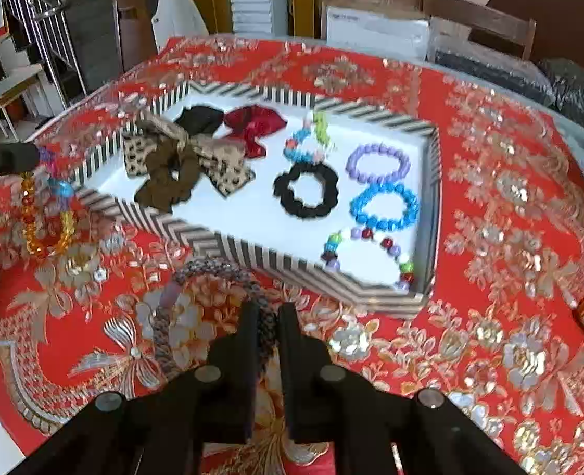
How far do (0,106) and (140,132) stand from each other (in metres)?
2.574

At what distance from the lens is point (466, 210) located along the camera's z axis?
0.937 ft

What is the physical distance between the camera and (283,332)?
0.101 m

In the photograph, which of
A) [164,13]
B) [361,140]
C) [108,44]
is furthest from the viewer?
[108,44]

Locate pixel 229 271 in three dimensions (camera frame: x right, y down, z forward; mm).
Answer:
(-28, 15, 138)

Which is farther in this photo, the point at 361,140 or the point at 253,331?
the point at 361,140

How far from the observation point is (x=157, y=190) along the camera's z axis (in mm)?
263

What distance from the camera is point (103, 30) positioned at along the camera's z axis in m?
2.136

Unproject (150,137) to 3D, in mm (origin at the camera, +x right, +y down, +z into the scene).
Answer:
(-141, -100, 286)

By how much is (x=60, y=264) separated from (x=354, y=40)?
762 mm

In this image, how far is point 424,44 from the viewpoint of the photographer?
0.598 m

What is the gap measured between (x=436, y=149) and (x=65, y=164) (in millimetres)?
445

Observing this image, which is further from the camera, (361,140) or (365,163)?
(361,140)

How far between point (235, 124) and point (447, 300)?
0.290 metres

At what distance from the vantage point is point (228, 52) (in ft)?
1.890

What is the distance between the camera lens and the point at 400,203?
286 millimetres

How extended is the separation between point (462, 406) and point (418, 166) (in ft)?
0.795

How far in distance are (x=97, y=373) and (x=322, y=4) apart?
1.195 metres

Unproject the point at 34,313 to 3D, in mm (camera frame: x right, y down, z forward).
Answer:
(-218, 68, 200)

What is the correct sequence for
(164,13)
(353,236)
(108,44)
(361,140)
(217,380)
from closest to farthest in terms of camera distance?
1. (217,380)
2. (353,236)
3. (361,140)
4. (164,13)
5. (108,44)

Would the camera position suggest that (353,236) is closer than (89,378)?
No

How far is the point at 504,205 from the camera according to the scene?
11.50 inches

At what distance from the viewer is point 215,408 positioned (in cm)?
7.1
